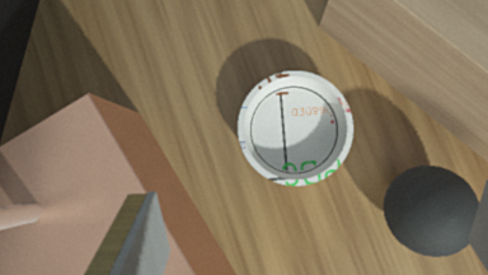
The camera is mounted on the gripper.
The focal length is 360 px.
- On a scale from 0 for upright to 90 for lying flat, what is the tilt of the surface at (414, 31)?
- 0°
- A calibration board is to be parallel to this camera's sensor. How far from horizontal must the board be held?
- 6°
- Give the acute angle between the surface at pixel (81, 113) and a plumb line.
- 90°
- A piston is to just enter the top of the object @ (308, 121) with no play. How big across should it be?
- 53 millimeters
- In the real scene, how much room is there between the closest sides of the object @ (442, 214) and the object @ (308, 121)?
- 25 millimeters
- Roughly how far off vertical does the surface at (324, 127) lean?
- 90°
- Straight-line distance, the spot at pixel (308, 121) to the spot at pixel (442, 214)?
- 79 millimeters
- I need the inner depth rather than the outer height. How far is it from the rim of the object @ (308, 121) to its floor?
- 13 millimeters
